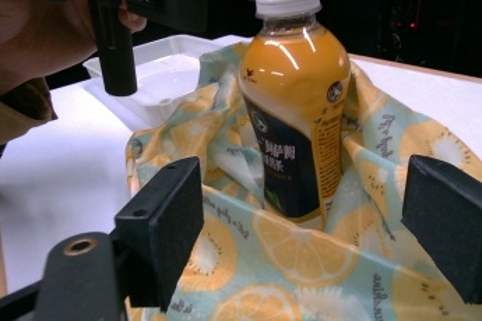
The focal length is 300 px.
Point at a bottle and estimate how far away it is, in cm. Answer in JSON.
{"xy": [294, 78], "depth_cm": 14.1}
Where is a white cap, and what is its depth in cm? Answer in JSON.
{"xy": [284, 2], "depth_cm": 13.6}
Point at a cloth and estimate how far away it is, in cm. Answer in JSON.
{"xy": [271, 270], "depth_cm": 16.8}
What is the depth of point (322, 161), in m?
0.171
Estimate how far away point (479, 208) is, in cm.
6.3
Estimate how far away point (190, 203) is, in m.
0.089
